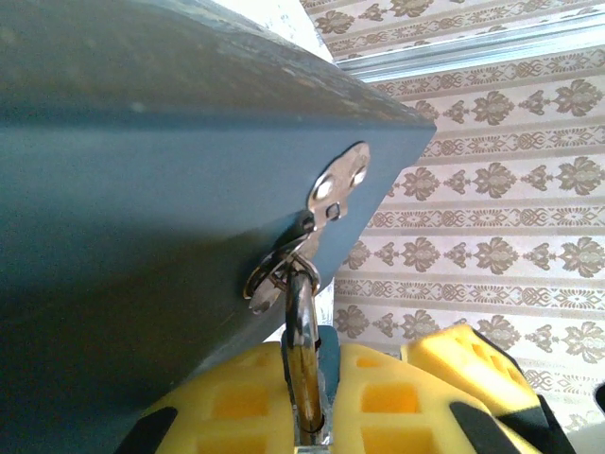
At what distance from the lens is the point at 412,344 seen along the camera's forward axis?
0.14 metres

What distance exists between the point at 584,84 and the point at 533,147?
134 mm

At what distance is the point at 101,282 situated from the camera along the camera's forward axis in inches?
1.83

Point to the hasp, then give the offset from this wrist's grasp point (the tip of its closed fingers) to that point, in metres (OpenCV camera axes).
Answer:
(337, 182), offset (0.006, -0.045, -0.007)

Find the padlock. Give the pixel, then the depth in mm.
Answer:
(303, 375), 65 mm

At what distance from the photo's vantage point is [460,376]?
0.14 m

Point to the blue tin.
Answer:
(142, 217)

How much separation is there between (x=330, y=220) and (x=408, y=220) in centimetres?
66.8

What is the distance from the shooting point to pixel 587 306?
60.9 cm

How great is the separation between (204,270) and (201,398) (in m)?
0.02

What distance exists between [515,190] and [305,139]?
0.72m

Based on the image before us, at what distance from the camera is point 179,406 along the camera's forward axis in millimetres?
64

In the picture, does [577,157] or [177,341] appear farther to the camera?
[577,157]

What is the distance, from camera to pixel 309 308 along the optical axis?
0.227 feet

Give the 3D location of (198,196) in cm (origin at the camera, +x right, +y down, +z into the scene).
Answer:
(-1.5, -0.4, 5.1)

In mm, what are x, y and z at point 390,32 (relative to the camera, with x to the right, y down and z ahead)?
(161, -368, 690)

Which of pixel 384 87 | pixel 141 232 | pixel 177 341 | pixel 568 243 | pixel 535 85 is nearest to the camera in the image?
pixel 141 232

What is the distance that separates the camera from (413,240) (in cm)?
72.7

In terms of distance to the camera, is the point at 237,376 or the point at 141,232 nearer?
the point at 141,232

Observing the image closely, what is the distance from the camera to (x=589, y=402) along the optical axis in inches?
23.46
